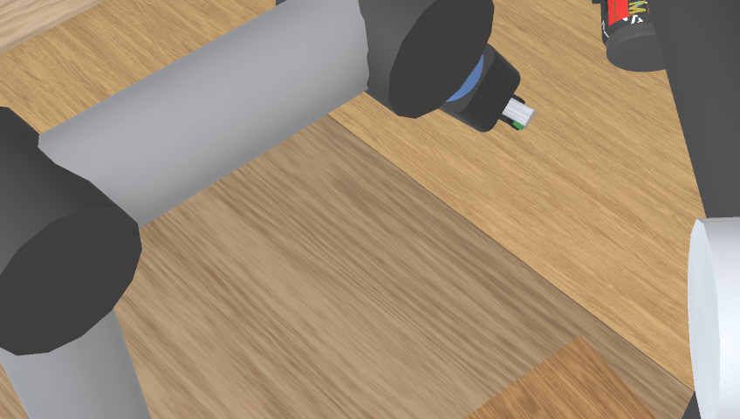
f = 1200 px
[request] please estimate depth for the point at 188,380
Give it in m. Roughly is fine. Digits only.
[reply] 1.2
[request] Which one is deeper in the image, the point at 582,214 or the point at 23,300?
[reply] point at 582,214
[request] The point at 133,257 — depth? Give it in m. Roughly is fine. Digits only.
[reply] 0.6
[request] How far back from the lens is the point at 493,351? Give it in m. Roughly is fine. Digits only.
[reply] 1.2
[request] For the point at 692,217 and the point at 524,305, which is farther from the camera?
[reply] point at 692,217
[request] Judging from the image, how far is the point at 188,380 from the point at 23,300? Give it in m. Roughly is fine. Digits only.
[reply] 0.7
